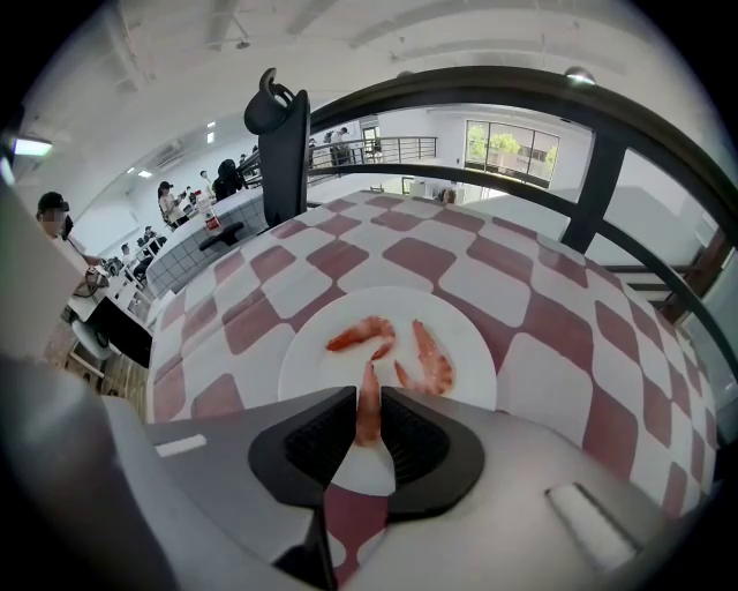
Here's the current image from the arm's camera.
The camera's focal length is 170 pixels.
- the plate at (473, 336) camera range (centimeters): 11
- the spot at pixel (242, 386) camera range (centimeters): 12
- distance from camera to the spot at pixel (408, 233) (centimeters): 25
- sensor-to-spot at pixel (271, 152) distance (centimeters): 46
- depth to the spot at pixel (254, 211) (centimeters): 75
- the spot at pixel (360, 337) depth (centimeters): 13
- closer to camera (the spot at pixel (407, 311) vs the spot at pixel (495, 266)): spot at pixel (407, 311)
